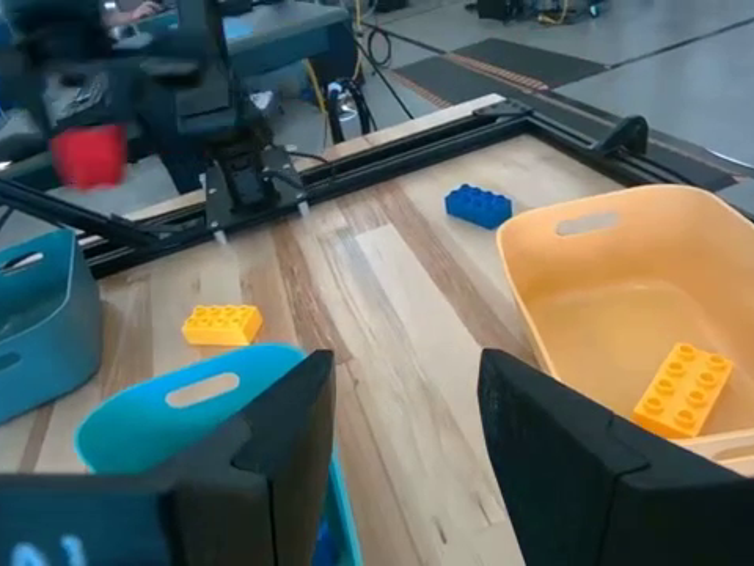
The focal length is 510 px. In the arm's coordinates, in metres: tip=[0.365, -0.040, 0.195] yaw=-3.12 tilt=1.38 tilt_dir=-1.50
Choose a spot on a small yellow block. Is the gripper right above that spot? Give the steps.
Small yellow block: pixel (222, 323)
Spot straight below the gripper: below the image
Gap right in the image: about -0.175 m
Gap up in the image: about 0.280 m
Image right, in the arm's axes = (cos(yaw), sin(yaw)) = (cos(-3.12), sin(-3.12)) = (-1.000, -0.022)
Image up, in the arm's axes = (-sin(yaw), cos(yaw)) = (0.022, -1.000)
Move = gap right * image right + gap up * image up = -0.175 * (-1.000, -0.022) + 0.280 * (0.022, -1.000) = (0.181, -0.276) m
New position = tip + move = (0.365, -0.040) + (0.181, -0.276) = (0.546, -0.316) m
Length of the move = sqrt(0.181^2 + (-0.276)^2) = 0.330 m
Lined up (within 0.02 m)? 0.330 >= 0.02, so no
